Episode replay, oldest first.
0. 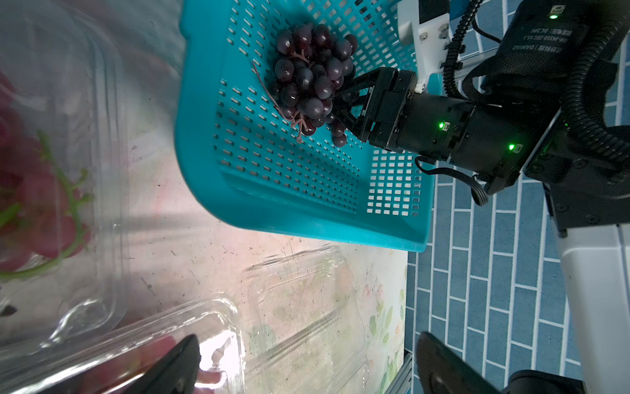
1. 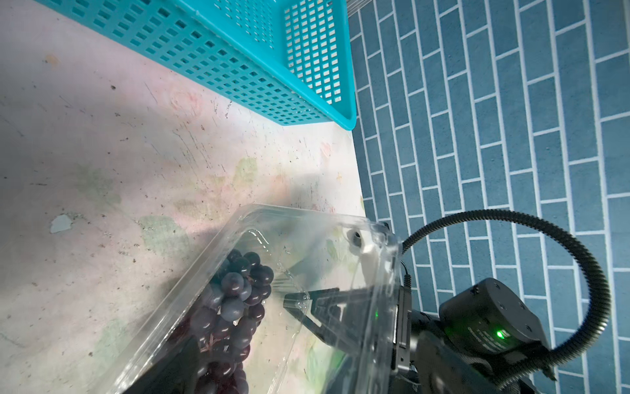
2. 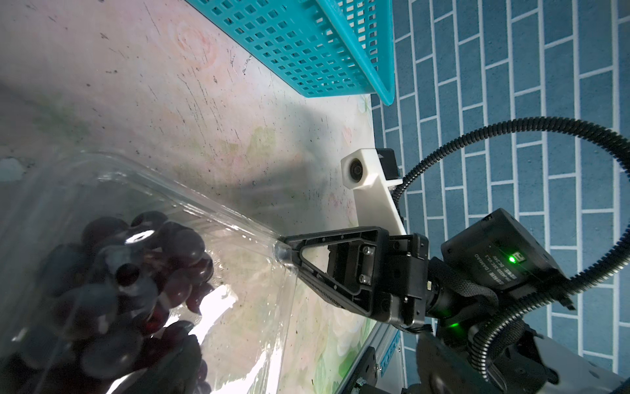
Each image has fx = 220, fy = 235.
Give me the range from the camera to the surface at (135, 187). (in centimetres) 14.0 cm
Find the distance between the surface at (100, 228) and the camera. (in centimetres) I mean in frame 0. 14.2 cm
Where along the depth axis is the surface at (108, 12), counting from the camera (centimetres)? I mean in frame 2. 13.3 cm
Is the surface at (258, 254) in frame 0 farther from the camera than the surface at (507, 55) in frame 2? no
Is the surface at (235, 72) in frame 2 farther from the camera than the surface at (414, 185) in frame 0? no
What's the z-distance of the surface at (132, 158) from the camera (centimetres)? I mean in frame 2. 13.9 cm
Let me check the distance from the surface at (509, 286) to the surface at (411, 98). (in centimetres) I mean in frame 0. 55.0 cm
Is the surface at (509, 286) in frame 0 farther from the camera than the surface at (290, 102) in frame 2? yes
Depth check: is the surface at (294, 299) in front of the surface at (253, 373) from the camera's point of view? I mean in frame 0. no
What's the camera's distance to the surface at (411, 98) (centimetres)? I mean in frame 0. 19.9 cm
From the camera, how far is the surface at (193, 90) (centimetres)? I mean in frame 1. 23.3 cm
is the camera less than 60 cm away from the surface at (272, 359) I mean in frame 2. yes
